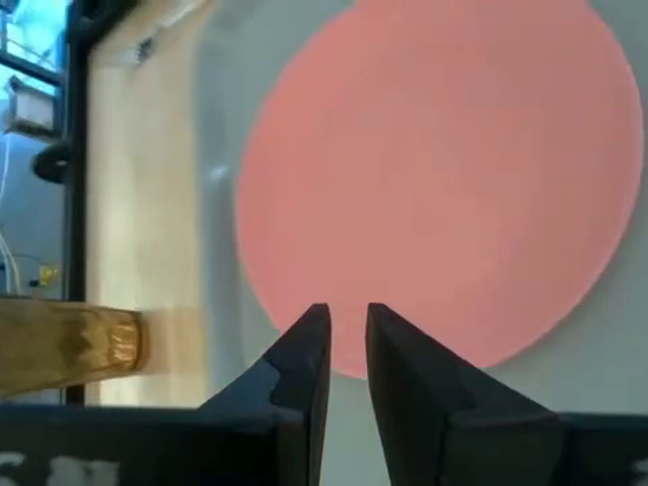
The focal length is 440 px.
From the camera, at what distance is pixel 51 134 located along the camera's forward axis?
7.633 feet

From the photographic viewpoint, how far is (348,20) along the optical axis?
0.30 m

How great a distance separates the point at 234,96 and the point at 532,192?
0.871 ft

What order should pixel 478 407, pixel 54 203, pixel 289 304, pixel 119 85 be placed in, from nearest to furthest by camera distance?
pixel 478 407 < pixel 289 304 < pixel 119 85 < pixel 54 203

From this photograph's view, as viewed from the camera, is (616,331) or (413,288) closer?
(616,331)

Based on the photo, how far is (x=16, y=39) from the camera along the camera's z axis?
245.4 centimetres

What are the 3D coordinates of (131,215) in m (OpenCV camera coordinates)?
(-0.204, -0.029, 0.454)

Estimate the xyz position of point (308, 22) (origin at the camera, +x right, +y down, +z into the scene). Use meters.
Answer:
(-0.013, -0.175, 0.346)

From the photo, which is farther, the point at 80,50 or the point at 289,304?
the point at 80,50

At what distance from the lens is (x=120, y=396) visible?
416mm

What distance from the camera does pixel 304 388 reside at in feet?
0.21

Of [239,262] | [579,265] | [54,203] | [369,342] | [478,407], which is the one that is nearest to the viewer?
[478,407]

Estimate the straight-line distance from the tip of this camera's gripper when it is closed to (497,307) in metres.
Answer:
0.14

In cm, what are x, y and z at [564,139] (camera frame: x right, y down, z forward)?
(11.6, -5.0, 21.6)

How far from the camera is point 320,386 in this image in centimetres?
7.0

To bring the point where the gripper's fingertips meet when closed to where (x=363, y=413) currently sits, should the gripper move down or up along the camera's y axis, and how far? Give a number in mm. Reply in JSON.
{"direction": "down", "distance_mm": 85}

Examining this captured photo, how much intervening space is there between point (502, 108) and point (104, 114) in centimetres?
47.3

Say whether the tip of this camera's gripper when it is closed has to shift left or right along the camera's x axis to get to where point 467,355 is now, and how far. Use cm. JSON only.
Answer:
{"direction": "right", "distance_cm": 6.7}

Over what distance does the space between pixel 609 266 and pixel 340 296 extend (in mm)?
143

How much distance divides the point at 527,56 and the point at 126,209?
1.310 feet

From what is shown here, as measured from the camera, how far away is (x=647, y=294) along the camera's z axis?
199mm

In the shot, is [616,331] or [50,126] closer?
[616,331]

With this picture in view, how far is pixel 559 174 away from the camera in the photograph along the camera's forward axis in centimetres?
21.5

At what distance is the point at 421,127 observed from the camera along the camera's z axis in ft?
0.87

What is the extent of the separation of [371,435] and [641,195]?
190mm

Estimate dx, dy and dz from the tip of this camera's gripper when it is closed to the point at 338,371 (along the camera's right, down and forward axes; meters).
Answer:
(0.003, 0.058, 0.155)

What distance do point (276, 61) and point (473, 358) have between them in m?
0.28
